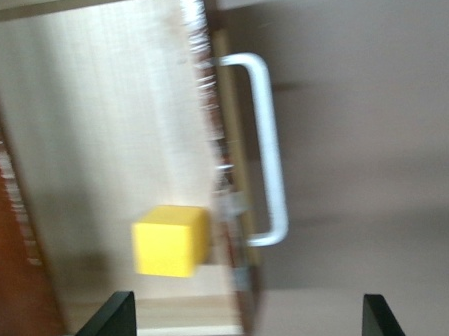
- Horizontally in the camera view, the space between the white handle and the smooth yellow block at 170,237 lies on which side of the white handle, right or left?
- left
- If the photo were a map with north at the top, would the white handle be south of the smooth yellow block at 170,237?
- no
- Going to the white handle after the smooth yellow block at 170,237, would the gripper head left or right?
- right
